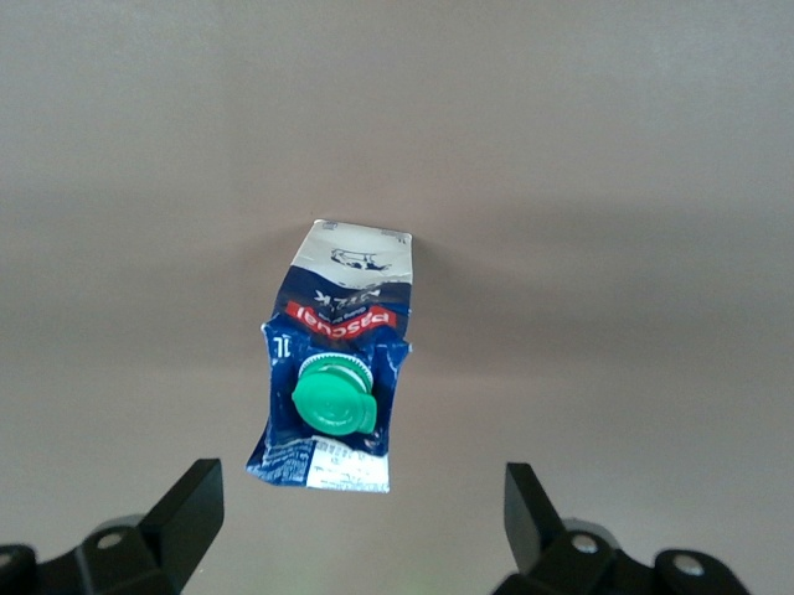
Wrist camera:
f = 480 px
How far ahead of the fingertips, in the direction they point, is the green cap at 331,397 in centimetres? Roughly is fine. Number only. 3
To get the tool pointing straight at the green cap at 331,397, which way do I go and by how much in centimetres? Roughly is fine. left: 2, up: 2
